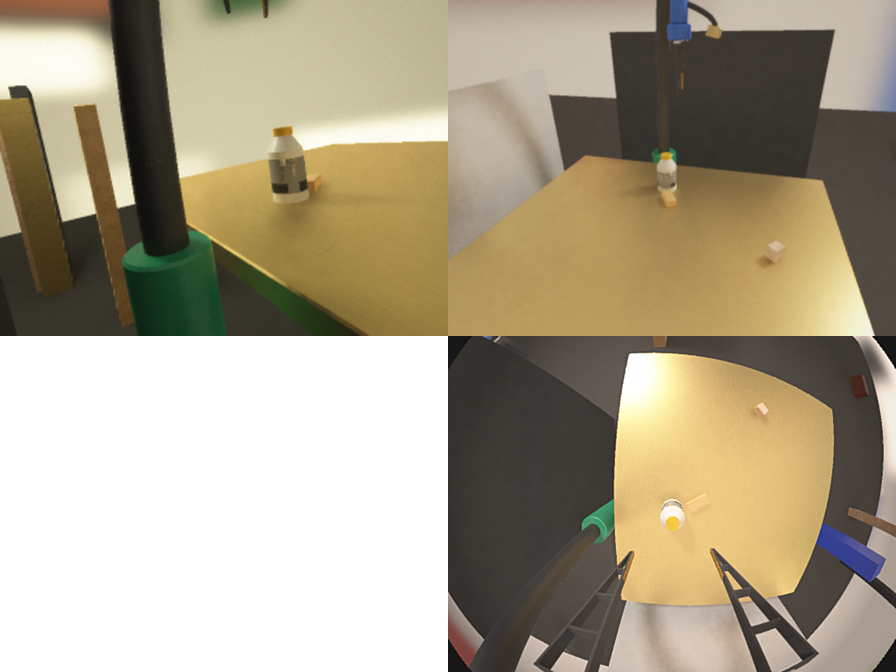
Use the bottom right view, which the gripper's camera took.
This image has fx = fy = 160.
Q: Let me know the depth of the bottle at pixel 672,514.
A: 352 millimeters
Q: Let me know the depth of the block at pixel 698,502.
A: 430 millimeters
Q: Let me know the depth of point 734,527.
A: 469 millimeters
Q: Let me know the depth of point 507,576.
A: 288 millimeters
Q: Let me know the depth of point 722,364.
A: 345 millimeters
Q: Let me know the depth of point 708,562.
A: 499 millimeters
